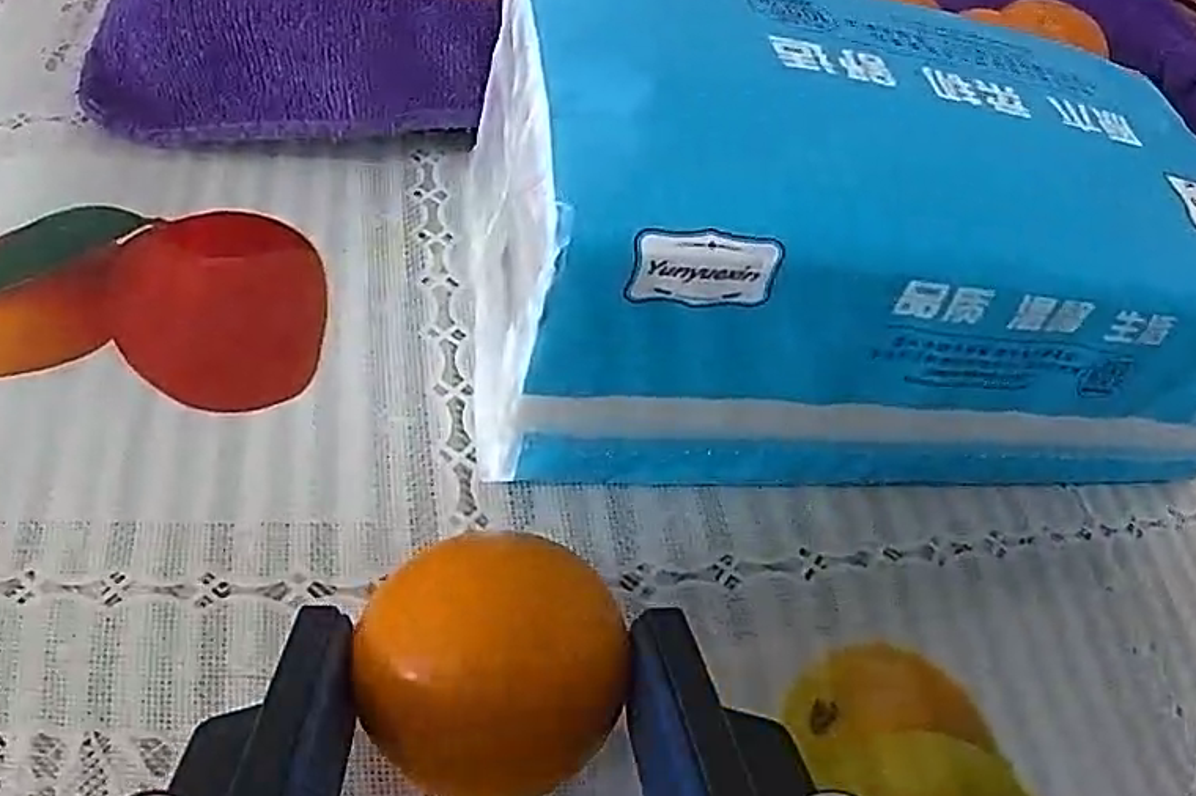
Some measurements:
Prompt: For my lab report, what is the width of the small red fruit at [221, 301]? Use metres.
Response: 0.040 metres

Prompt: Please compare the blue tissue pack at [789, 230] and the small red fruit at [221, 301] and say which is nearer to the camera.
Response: the blue tissue pack

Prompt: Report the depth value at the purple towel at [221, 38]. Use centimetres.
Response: 18.8 centimetres

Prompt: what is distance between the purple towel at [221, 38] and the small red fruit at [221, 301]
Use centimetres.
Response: 5.9 centimetres

